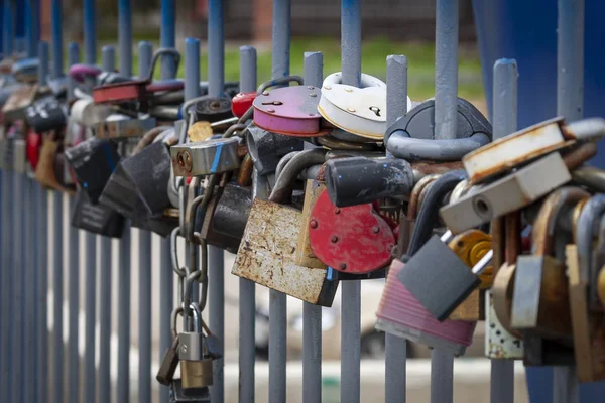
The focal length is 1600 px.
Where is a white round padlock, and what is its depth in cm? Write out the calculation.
Position in the image: (356, 106)
Edge pixels: (322, 91), (385, 118)
Size in the image = sqrt((385 - 322)^2 + (118 - 91)^2) = 69 px
Actual size ≈ 5.8 cm
Distance = focal length * actual size / size in the image = 1600 * 5.8 / 69 = 134.5 cm
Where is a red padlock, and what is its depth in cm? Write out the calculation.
Position in the image: (350, 237)
Edge pixels: (310, 218), (391, 257)
Size in the image = sqrt((391 - 310)^2 + (257 - 218)^2) = 90 px
Actual size ≈ 7.4 cm
Distance = focal length * actual size / size in the image = 1600 * 7.4 / 90 = 131.6 cm
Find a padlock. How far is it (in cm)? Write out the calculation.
Position in the image: (543, 274)
Edge pixels: (537, 334), (558, 189)
Size in the image = sqrt((558 - 537)^2 + (334 - 189)^2) = 147 px
Actual size ≈ 9.9 cm
Distance = focal length * actual size / size in the image = 1600 * 9.9 / 147 = 107.8 cm
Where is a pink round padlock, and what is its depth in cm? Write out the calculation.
Position in the image: (289, 111)
Edge pixels: (254, 107), (320, 115)
Size in the image = sqrt((320 - 254)^2 + (115 - 107)^2) = 66 px
Actual size ≈ 5.7 cm
Distance = focal length * actual size / size in the image = 1600 * 5.7 / 66 = 138.2 cm
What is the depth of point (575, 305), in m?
1.055
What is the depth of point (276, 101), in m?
1.400
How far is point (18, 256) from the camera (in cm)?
253.4
